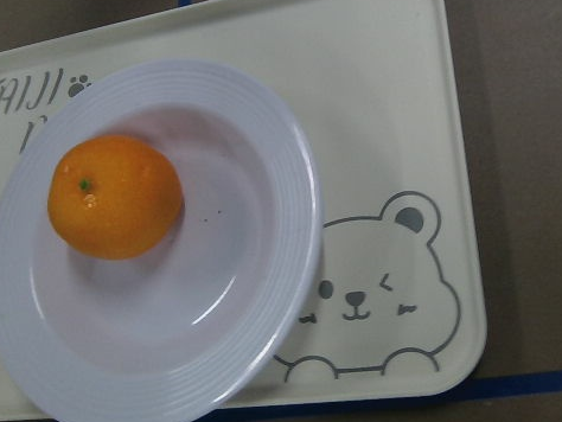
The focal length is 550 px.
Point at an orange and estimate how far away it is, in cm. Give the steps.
Position in the image: (115, 198)
Edges: (59, 161), (167, 233)
Span in the image = √((167 − 59)² + (233 − 161)²) = 130 px
Real span ≈ 7.3 cm
Depth = focal length × real span ÷ span in the image = 550 × 7.3 ÷ 130 = 30.9 cm
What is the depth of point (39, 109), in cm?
40.5
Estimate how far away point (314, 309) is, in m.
0.32
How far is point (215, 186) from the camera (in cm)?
34.3
